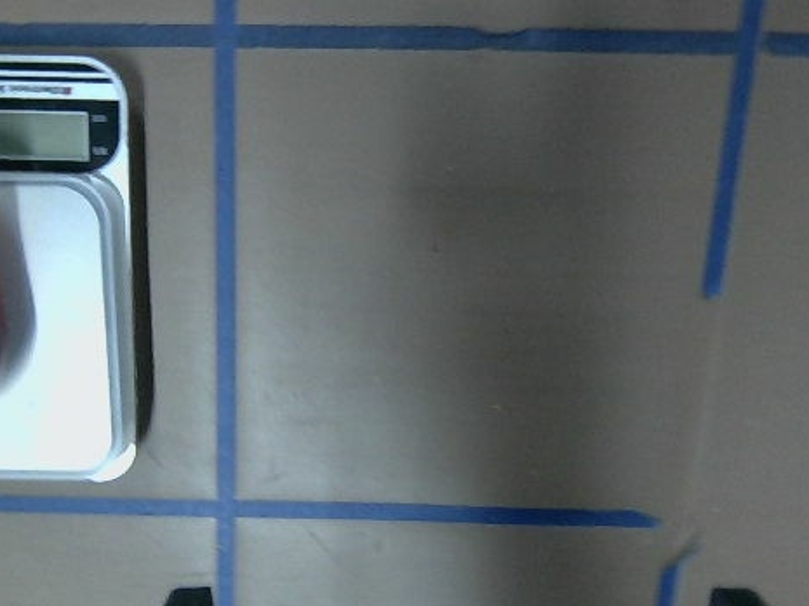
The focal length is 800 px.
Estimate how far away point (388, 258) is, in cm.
40.3
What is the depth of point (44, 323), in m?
0.39
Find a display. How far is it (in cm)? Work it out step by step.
Pixel: (28, 136)
Edges: (27, 110), (27, 161)
Apparent size = 161 - 110 = 51 px
Actual size ≈ 2.3 cm
Distance from the camera = focal length × actual size / apparent size = 800 × 2.3 / 51 = 36.1 cm
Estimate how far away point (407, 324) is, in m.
0.41
